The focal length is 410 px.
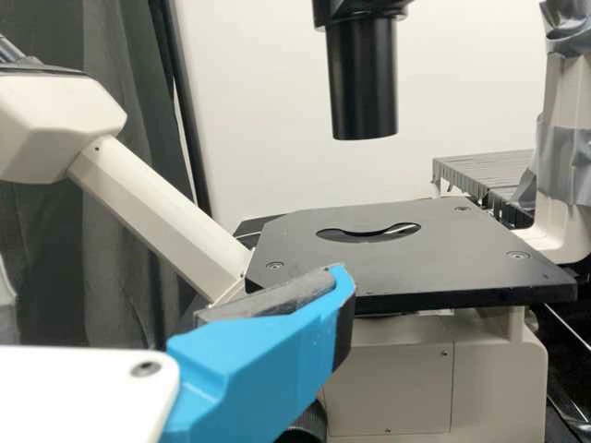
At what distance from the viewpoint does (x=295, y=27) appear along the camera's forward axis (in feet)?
3.191

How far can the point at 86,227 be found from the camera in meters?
0.925
